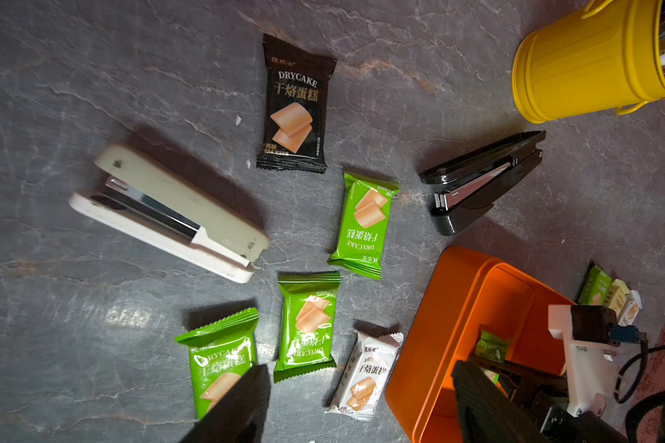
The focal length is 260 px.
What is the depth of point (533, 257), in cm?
34.9
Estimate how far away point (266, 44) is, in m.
0.185
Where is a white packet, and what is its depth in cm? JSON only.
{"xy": [371, 361], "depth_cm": 25.0}
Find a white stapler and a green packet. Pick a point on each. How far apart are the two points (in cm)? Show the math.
White stapler: at (148, 204), depth ≈ 15.6 cm
Green packet: at (309, 290), depth ≈ 21.6 cm
Offset in the image plane ≈ 10.5 cm
Depth offset = 21.6 − 15.6 = 6.0 cm
Total distance = √(offset in the image plane² + depth offset²) = √(10.5² + 6.0²) = 12.1 cm
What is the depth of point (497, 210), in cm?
30.8
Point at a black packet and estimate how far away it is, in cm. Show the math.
Location: (299, 71)
Edges: (266, 101), (326, 106)
Apparent size = √((326 − 266)² + (106 − 101)²) = 60 px
Actual size ≈ 4.3 cm
Distance from the camera = focal length × actual size ÷ apparent size = 260 × 4.3 ÷ 60 = 18.6 cm
